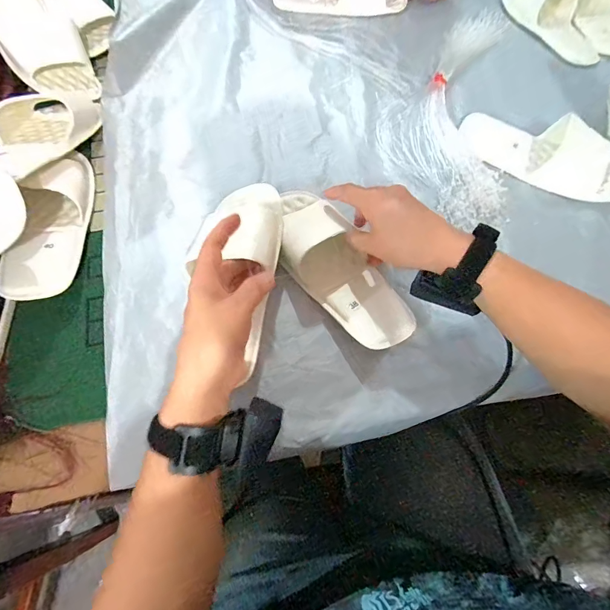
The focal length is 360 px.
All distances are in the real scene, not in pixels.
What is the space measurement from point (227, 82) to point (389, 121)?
10.13 inches

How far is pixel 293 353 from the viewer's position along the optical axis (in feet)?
1.30

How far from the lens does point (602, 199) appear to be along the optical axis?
0.50 metres

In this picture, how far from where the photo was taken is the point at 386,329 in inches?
14.93

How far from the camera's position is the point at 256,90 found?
563 millimetres

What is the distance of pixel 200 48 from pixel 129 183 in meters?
0.28

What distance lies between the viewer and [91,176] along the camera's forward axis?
47.9cm

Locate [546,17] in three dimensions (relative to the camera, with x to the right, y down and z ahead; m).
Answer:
(0.440, -0.523, 0.662)

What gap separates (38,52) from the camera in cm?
51.6

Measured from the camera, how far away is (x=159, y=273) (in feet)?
1.43

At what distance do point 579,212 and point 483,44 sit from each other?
0.35m

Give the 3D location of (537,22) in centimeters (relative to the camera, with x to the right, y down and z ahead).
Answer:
(42.7, -51.8, 66.7)

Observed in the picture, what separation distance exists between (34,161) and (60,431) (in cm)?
29.6

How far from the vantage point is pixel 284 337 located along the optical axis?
401 mm

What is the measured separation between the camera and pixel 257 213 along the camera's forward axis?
0.40 metres

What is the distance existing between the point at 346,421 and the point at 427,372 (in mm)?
101

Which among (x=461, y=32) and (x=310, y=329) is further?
(x=461, y=32)

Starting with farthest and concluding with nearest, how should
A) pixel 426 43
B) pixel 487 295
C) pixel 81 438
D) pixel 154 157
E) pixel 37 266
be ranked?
1. pixel 426 43
2. pixel 154 157
3. pixel 37 266
4. pixel 81 438
5. pixel 487 295

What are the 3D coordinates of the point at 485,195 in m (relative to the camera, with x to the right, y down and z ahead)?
(0.234, -0.141, 0.470)

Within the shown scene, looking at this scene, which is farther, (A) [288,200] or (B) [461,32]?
(B) [461,32]

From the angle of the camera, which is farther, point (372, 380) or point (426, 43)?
point (426, 43)

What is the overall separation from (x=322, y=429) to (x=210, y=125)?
449 mm

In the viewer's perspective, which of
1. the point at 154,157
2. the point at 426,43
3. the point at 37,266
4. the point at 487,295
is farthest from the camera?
the point at 426,43
